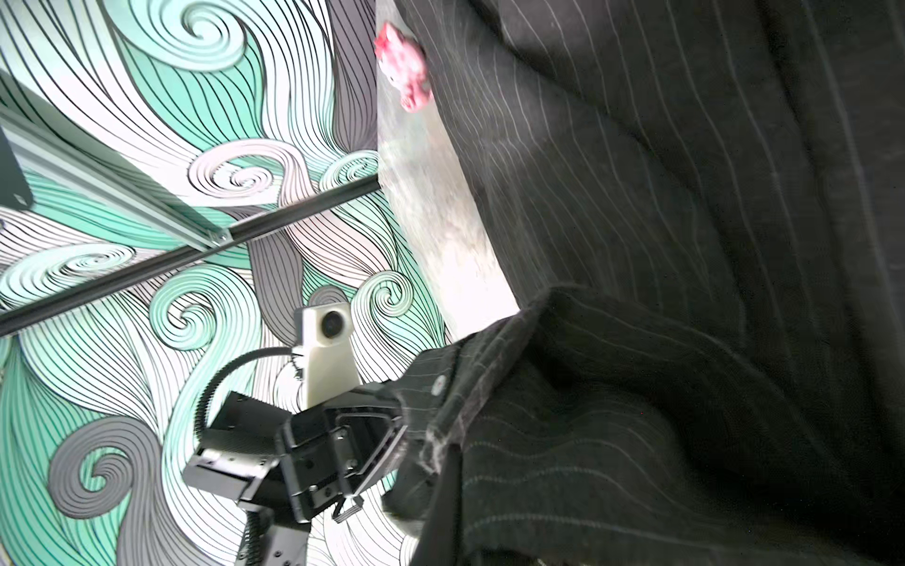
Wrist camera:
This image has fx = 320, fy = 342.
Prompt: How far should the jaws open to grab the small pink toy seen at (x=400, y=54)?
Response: ~4.1 cm

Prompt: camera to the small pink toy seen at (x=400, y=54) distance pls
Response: ~28.4 cm

